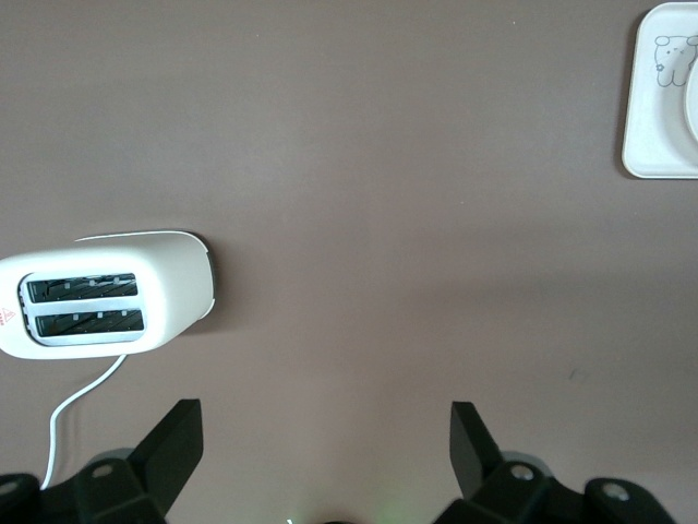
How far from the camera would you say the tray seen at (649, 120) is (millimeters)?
About 568 millimeters.
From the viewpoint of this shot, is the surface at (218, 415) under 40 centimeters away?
No.
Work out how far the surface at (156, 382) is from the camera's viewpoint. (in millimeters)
About 667 millimeters.
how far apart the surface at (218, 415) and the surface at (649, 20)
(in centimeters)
About 82.9 centimeters.
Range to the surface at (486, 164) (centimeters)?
About 59.1 centimeters.
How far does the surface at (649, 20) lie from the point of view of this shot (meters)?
About 0.544 meters.
